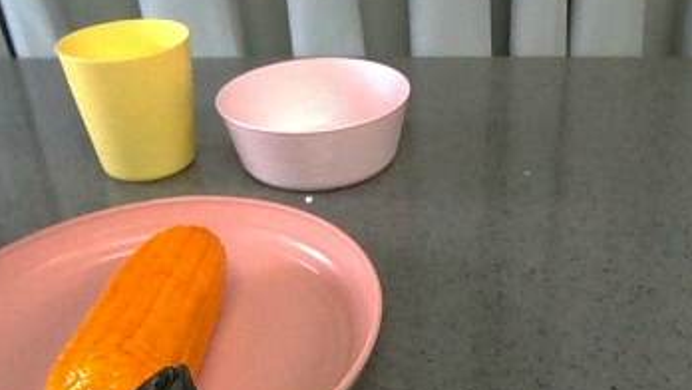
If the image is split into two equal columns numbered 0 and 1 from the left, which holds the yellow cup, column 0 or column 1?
column 0

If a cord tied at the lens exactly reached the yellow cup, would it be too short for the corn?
no

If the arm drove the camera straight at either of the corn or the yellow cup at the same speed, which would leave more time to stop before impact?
the yellow cup

